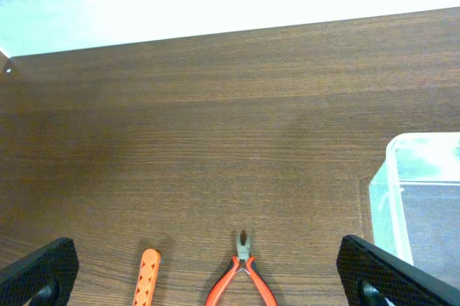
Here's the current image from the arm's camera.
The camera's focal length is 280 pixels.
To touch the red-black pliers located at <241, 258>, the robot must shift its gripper 1.4 inches to the right, 6.9 inches down and 6.3 inches forward.
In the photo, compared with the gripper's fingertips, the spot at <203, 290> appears lower.
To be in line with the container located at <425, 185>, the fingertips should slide 9.8 inches to the right.
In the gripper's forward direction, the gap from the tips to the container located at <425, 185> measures 7.8 inches.
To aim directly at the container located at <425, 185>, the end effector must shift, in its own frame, down.
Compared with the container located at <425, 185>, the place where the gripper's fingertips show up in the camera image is lower.
